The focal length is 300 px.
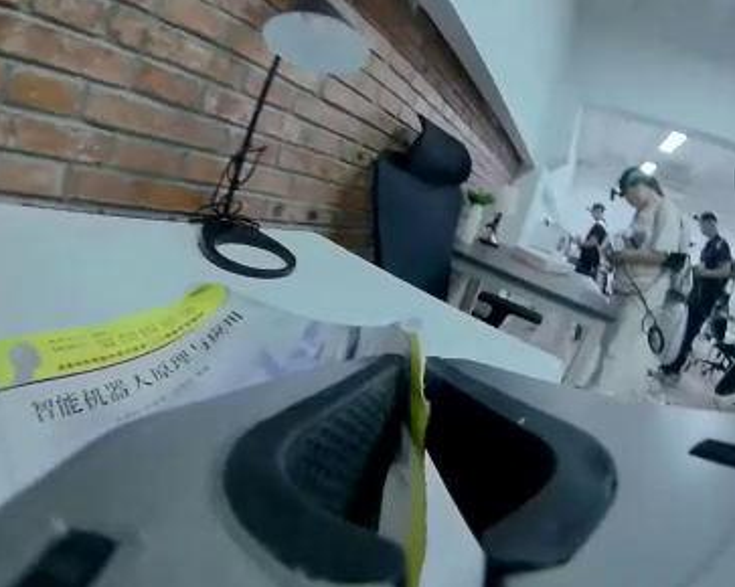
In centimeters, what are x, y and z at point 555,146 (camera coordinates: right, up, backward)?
(153.1, 113.7, -198.9)

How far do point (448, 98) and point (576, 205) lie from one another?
4.264m

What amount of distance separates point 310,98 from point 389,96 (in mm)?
290

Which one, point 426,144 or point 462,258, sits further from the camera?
point 462,258

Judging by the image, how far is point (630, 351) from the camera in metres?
1.353

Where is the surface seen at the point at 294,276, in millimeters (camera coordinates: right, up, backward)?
(-115, 25, -488)

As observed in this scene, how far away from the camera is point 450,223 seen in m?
1.065

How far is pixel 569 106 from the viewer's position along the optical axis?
183.5 centimetres

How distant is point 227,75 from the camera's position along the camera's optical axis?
0.433 meters

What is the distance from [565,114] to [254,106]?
8.304 feet

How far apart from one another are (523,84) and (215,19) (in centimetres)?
144.9

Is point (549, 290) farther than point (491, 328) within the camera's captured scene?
Yes

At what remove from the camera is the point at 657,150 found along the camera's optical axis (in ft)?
9.923

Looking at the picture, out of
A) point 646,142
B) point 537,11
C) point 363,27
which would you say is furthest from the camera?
point 646,142

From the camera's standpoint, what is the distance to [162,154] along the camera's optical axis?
43.6cm

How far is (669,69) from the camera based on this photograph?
1.278 meters

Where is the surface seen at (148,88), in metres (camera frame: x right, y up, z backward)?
(-0.354, 0.289, -0.359)

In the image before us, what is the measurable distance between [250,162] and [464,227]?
117.7cm

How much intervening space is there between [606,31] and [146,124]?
3187mm

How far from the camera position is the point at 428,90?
33.63 inches

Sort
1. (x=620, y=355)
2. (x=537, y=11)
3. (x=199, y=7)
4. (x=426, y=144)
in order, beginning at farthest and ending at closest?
(x=620, y=355), (x=537, y=11), (x=426, y=144), (x=199, y=7)

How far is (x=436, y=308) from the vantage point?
1.788 ft

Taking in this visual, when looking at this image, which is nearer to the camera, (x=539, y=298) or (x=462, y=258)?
(x=539, y=298)
